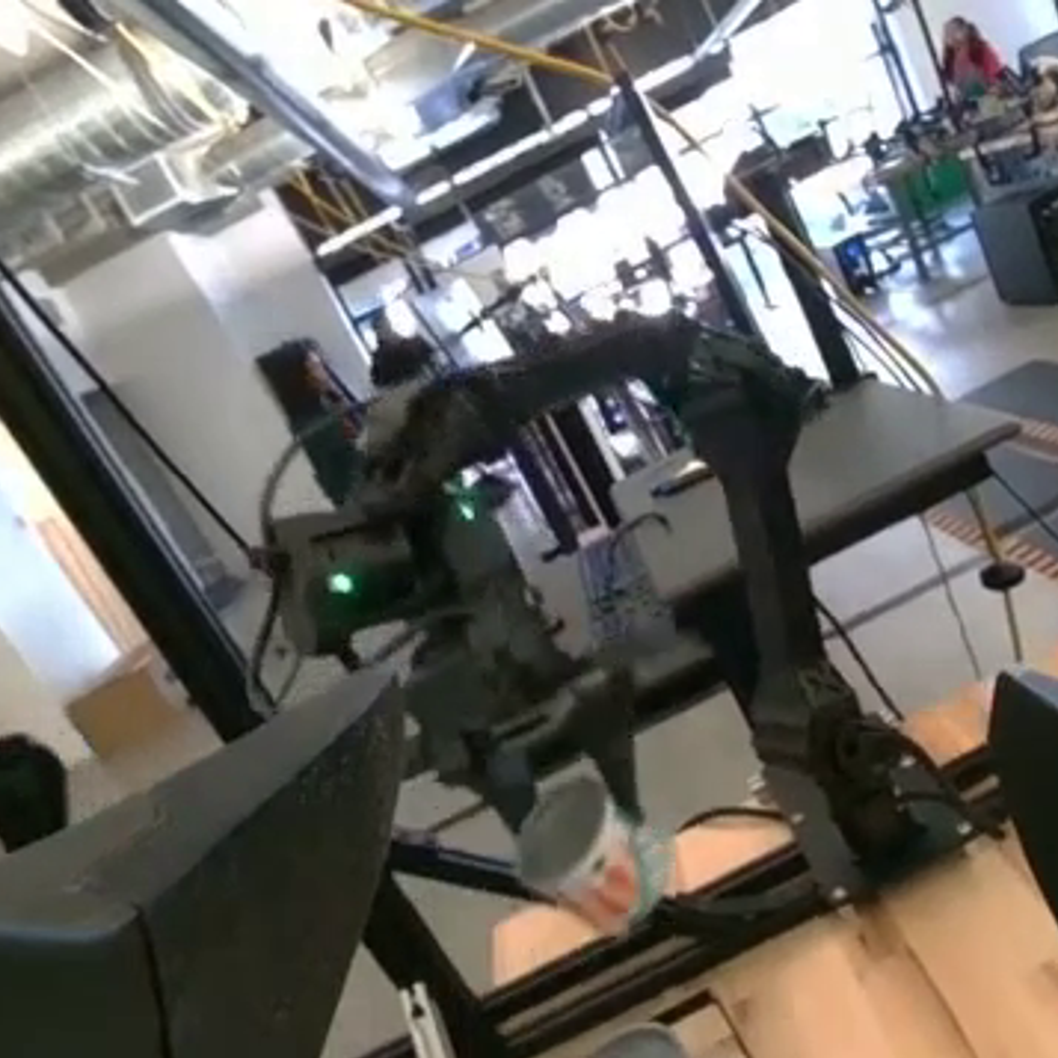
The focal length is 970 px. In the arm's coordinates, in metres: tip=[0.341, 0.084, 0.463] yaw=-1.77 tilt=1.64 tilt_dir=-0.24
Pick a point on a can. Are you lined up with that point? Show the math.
Can: at (582, 860)
Where the gripper would land if it went straight down: below the picture
Gap right in the picture ≈ -0.137 m
Gap up in the picture ≈ 0.335 m
Picture right, in the arm's axes = (cos(yaw), sin(yaw)) = (cos(-1.77), sin(-1.77)) = (-0.198, -0.980)
Picture up, in the arm's axes = (-sin(yaw), cos(yaw)) = (0.980, -0.198)
Move = gap right × picture right + gap up × picture up = -0.137 × (-0.198, -0.980) + 0.335 × (0.980, -0.198) = (0.355, 0.068) m
Target = tip + move = (0.341, 0.084) + (0.355, 0.068) = (0.696, 0.152) m
Length of the move = √(0.355² + 0.068²) = 0.361 m
Lined up (within 0.02 m)? 0.361 ≥ 0.02, so no
